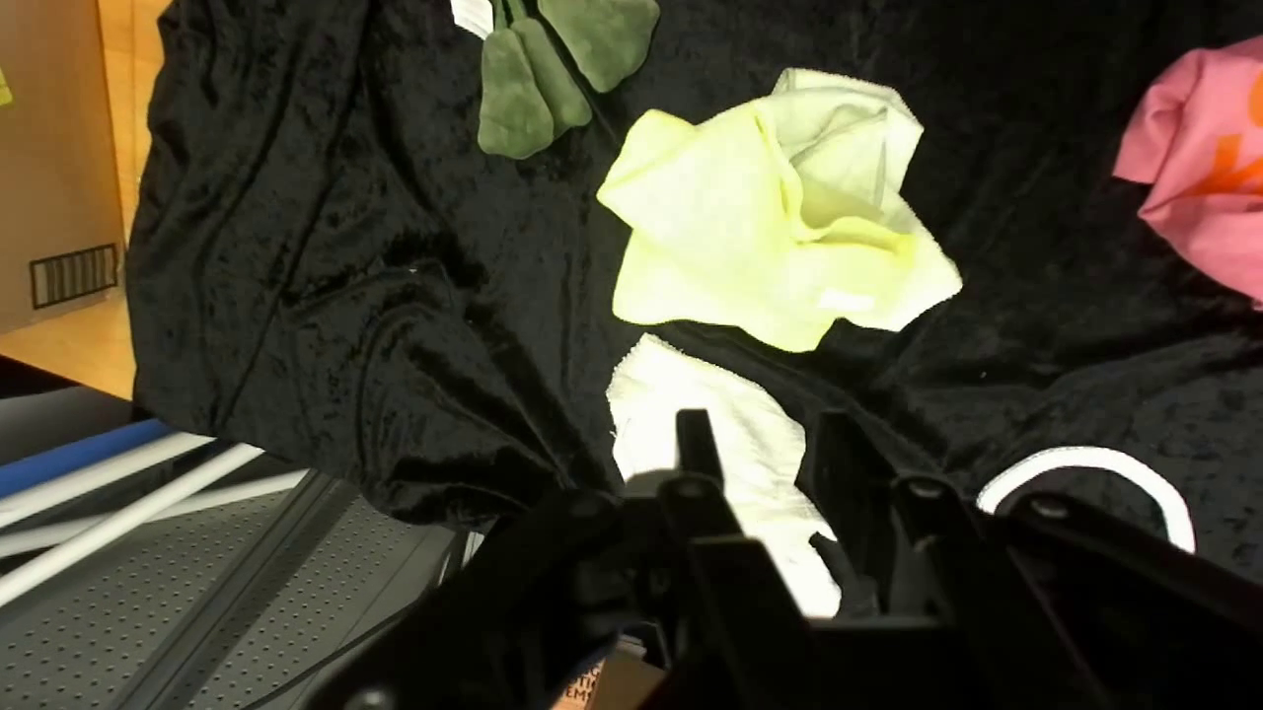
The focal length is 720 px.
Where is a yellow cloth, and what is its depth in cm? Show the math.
Location: (782, 245)
Opposite edges: (627, 248), (899, 187)
Span in the image = √((899 − 627)² + (248 − 187)²) = 279 px
True span ≈ 18.0 cm
Depth = focal length × true span / span in the image = 720 × 18.0 / 279 = 46.5 cm
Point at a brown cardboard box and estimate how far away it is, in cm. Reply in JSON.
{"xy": [59, 188], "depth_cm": 54.1}
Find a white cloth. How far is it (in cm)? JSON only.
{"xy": [664, 383], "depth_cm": 52.8}
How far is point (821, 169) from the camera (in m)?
0.421
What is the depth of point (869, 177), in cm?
43.6
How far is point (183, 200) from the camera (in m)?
0.573
